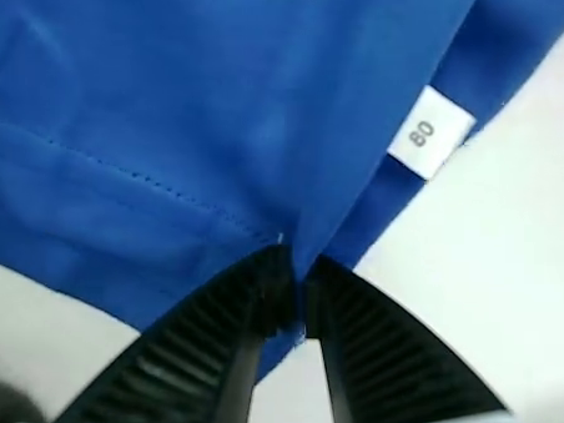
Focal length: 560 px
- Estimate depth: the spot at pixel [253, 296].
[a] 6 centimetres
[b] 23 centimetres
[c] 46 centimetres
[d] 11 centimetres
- d
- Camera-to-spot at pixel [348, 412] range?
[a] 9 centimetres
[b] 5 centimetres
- a
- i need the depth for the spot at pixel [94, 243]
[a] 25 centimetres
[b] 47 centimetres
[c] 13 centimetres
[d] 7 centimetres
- c
